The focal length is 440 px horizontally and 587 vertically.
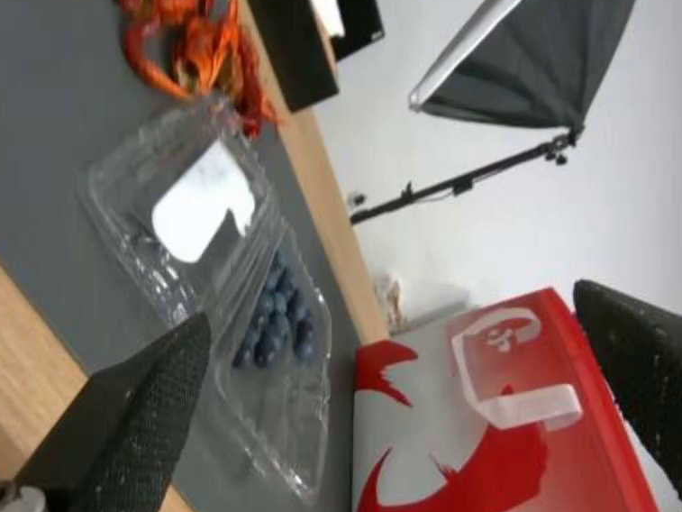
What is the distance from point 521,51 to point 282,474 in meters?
0.94

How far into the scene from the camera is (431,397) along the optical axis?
0.52 metres

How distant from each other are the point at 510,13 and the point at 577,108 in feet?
1.06

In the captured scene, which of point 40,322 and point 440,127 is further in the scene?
point 440,127

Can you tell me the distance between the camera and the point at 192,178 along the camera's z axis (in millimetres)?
320

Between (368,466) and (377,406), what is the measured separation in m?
0.07

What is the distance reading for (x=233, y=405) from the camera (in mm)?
314

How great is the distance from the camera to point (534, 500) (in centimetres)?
39.8

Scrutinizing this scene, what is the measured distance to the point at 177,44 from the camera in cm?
35.3

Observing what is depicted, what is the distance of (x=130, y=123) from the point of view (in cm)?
28.1

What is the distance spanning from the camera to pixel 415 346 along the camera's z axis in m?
0.59

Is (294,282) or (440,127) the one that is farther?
(440,127)

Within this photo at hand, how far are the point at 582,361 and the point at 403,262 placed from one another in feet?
9.44

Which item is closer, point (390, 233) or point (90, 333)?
point (90, 333)

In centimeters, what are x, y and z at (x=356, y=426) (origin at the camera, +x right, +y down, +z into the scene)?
(1.9, 16.6, 55.5)

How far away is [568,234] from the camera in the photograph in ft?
9.76

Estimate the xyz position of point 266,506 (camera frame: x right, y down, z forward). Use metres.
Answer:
(-0.056, 0.141, 0.323)

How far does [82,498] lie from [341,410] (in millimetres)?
481

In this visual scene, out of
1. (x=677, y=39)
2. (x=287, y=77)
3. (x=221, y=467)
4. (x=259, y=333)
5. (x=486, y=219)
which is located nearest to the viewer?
(x=221, y=467)

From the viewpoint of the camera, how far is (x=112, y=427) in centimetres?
7.7

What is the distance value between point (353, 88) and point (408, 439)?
2.59m

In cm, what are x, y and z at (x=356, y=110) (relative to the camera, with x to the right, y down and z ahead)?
(10.2, -72.8, 294.3)

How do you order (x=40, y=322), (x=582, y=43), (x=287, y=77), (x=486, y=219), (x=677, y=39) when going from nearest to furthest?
(x=40, y=322), (x=287, y=77), (x=582, y=43), (x=677, y=39), (x=486, y=219)
